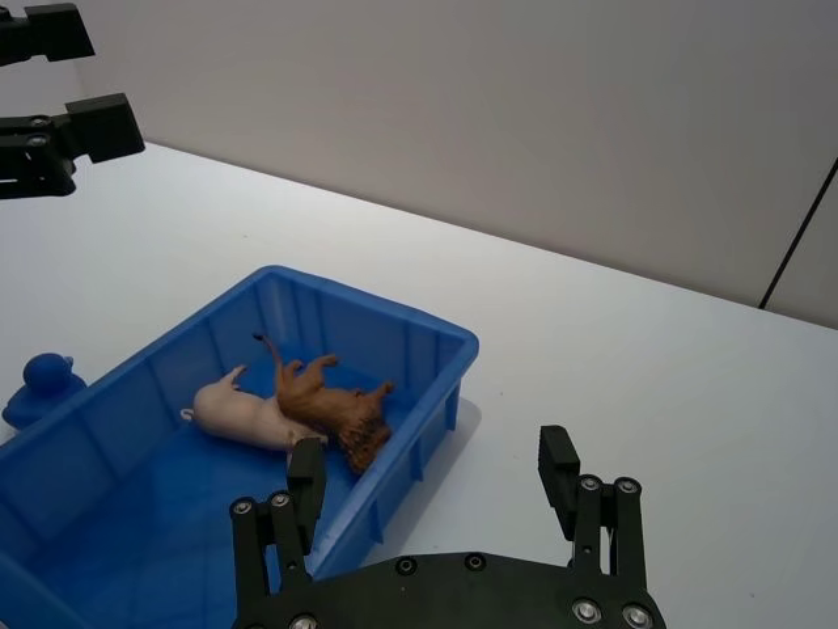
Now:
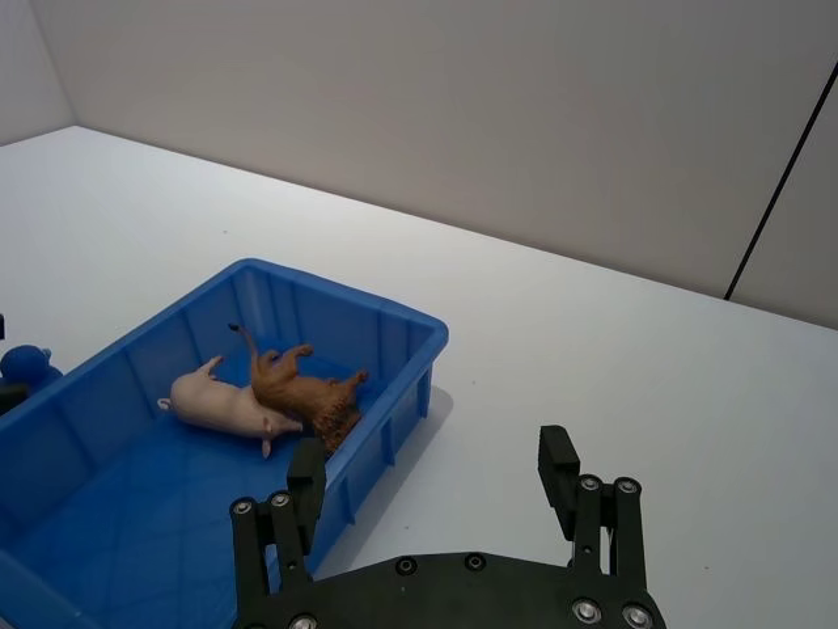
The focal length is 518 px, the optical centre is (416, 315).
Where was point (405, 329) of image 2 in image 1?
[433, 340]
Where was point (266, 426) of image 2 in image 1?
[291, 439]
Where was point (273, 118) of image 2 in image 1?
[293, 121]
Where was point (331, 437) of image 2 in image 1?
[359, 451]
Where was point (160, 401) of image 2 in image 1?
[183, 412]
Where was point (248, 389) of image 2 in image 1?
[272, 401]
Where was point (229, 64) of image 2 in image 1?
[250, 67]
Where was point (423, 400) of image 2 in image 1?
[451, 412]
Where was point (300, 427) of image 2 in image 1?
[325, 440]
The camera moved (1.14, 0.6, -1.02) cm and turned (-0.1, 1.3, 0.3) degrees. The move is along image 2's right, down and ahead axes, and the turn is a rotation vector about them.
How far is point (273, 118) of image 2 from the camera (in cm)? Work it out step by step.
In image 1: (293, 121)
Lens distortion: small
Corrected for the turn = (293, 121) rotated by (0.1, -1.3, -0.3) degrees = (279, 120)
Shift in x = 279 − 273 = 6 px, too small to triangulate
Depth by eye ≈ 63.5 cm
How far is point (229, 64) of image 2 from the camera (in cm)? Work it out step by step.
In image 1: (250, 67)
Lens distortion: small
Corrected for the turn = (250, 67) rotated by (0.1, -1.3, -0.3) degrees = (235, 65)
Shift in x = 235 − 229 = 6 px, too small to triangulate
Depth by eye ≈ 62.0 cm
